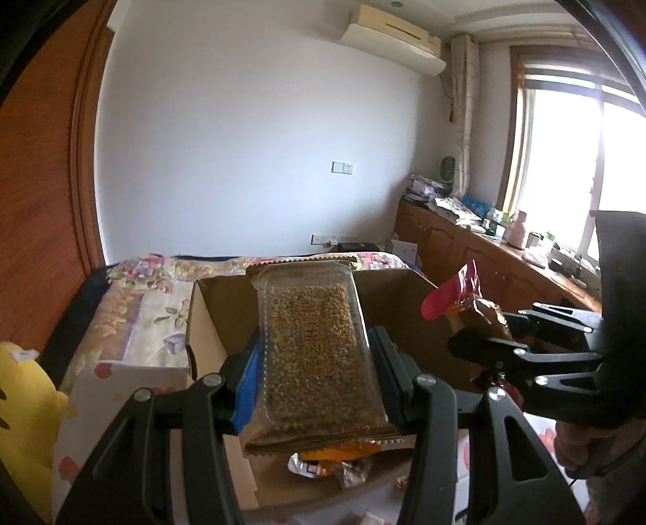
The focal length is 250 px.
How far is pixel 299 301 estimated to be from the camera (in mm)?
123

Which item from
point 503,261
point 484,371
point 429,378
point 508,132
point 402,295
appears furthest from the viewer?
point 508,132

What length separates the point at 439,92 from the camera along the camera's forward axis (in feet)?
5.450

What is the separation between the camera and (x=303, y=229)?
1963 millimetres

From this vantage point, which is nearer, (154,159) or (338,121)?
(154,159)

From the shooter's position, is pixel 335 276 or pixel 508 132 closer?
pixel 335 276

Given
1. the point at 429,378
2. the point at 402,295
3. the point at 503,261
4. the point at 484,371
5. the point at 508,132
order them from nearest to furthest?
the point at 429,378 → the point at 484,371 → the point at 402,295 → the point at 503,261 → the point at 508,132

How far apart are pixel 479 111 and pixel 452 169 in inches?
24.13

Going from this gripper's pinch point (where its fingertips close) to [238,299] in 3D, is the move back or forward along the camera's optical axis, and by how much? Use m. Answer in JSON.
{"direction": "forward", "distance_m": 0.151}

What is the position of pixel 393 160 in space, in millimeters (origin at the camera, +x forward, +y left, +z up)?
(1891, -600, 901)

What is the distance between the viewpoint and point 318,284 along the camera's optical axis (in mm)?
132

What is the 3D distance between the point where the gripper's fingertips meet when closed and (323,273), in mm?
33

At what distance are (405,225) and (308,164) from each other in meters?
0.957

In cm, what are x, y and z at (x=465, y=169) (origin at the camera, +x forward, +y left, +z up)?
(162.4, -114.3, 78.6)

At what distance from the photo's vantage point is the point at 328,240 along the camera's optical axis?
6.765 feet

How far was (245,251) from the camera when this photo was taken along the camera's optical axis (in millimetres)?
1894

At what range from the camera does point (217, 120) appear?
1.372m

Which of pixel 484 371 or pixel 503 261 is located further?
pixel 503 261

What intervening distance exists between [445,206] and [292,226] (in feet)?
3.846

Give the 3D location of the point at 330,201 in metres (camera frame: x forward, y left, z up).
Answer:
(1.914, -0.070, 0.527)

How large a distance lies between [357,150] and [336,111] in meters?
0.358

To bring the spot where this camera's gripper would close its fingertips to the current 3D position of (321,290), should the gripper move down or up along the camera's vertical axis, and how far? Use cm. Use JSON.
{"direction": "up", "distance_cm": 2.3}

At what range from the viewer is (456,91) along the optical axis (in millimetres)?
1439

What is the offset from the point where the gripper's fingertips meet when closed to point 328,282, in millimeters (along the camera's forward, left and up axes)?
(3, -4, 27)

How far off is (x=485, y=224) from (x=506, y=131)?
31.01 inches

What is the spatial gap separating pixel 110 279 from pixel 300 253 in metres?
1.507

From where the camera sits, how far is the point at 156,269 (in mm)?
883
